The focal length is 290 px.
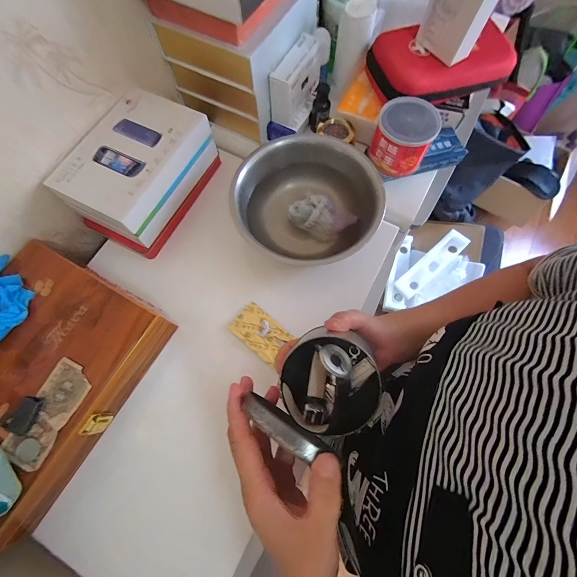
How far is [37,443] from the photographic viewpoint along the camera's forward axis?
311 mm

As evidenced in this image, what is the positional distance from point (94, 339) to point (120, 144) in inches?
10.20

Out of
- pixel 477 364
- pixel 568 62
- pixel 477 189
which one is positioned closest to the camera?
pixel 477 364

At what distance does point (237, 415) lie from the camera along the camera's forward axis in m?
0.23

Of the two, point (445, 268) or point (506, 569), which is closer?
point (506, 569)

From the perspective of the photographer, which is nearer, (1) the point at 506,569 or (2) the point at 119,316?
(1) the point at 506,569

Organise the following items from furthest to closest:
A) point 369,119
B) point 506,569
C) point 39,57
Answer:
point 369,119 → point 39,57 → point 506,569

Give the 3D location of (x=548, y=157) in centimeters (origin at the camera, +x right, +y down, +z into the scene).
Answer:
(111.2, -56.2, 126.3)

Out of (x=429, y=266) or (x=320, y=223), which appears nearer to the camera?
(x=320, y=223)

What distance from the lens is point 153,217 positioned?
39.9 cm

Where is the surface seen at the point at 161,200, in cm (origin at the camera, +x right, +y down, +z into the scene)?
(-17.2, -11.9, 40.0)

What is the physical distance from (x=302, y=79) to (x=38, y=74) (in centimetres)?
34.5

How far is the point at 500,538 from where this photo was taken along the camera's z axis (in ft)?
0.54

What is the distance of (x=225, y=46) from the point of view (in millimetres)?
394

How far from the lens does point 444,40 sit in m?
0.42

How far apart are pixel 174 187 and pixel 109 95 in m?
0.15

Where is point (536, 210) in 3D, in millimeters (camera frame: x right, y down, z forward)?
(1037, -325, 1235)

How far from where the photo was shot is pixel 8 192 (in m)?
0.35

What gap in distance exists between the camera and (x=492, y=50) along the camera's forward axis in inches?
17.56

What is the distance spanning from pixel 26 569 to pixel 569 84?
210.6 cm

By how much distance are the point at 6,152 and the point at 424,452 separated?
523 millimetres

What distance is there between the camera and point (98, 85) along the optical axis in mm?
389

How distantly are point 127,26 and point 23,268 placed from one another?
346 millimetres
